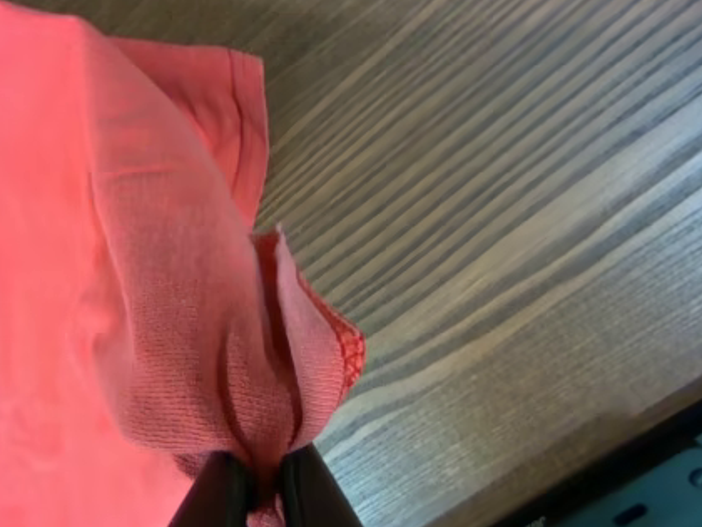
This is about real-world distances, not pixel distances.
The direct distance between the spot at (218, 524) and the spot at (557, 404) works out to 26 cm.
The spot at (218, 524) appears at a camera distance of 6 cm.
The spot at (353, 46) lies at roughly 25 cm from the camera.
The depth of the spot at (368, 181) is 27 cm.
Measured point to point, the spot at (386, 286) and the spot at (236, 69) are 13 cm apart.
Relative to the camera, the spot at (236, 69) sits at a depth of 25 cm.
